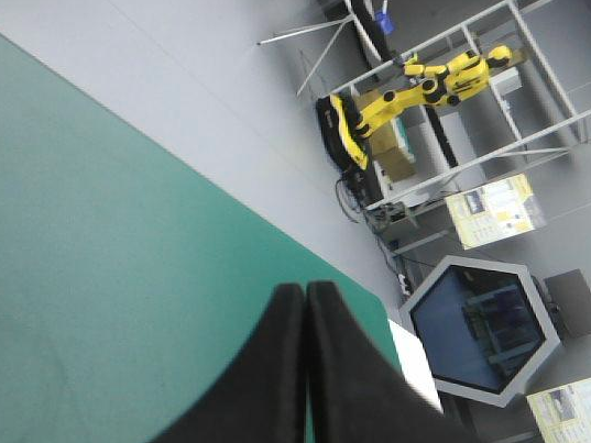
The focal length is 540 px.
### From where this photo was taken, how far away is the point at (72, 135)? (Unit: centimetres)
It's about 45.0 centimetres away.

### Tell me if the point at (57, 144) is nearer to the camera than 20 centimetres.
No

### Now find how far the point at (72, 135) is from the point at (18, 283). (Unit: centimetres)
It's about 14.3 centimetres.

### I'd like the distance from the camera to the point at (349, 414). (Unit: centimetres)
7.1 centimetres from the camera.

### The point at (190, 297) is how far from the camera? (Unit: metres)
Close to 0.527 metres.

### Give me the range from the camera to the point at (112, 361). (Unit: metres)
About 0.412 metres.

